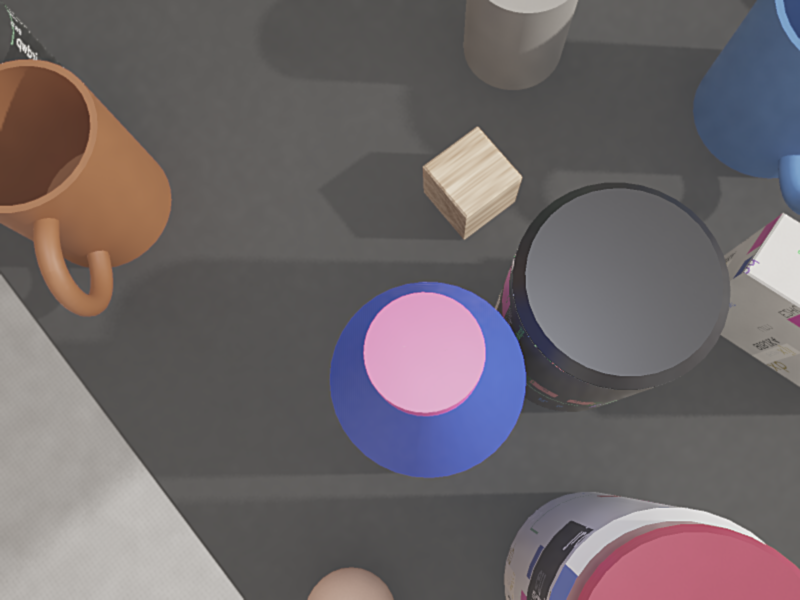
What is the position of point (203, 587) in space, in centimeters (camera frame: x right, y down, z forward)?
(-32.5, 47.5, 114.5)

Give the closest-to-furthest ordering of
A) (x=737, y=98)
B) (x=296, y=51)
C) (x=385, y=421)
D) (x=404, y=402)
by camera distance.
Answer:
1. (x=404, y=402)
2. (x=385, y=421)
3. (x=737, y=98)
4. (x=296, y=51)

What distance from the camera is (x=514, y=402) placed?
0.21 meters

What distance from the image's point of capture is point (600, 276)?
23.6cm

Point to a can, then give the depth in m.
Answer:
[613, 295], 0.234 m

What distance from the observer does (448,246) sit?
35.6 cm

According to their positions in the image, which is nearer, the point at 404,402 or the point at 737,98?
the point at 404,402

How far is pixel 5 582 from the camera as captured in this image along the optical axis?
116.2 cm

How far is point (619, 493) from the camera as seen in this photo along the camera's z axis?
324 millimetres

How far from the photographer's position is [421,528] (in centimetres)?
32.5

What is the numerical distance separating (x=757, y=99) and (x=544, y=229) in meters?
0.14

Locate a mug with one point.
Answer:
[93, 199]

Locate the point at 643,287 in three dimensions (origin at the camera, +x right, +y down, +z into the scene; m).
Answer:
(0.082, -0.004, 0.234)

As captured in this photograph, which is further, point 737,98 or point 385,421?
point 737,98

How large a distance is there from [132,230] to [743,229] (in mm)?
305

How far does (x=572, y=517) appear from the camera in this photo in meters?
0.25

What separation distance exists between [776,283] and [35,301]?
0.35 m

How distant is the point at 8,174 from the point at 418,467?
0.849 ft

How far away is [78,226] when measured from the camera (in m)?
0.31
